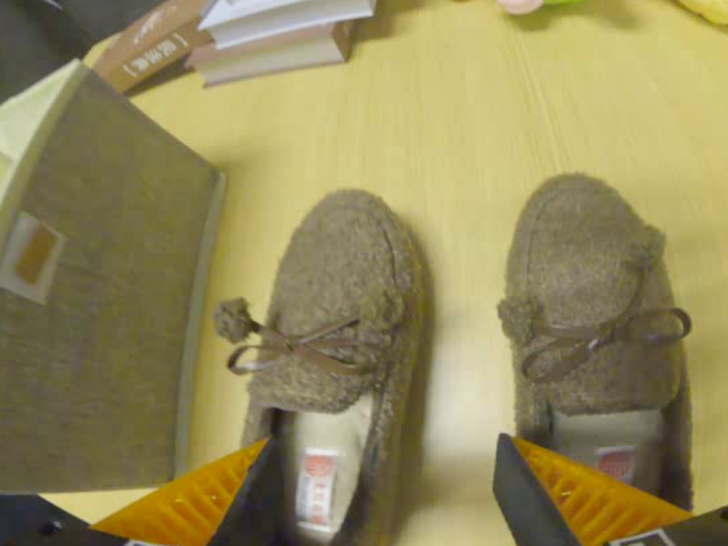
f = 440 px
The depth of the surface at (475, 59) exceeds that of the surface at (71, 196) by 0.123 m.
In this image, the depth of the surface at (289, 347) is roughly 0.180 m.
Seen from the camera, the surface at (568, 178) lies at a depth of 0.198 m.
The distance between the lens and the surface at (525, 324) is 0.170 m.
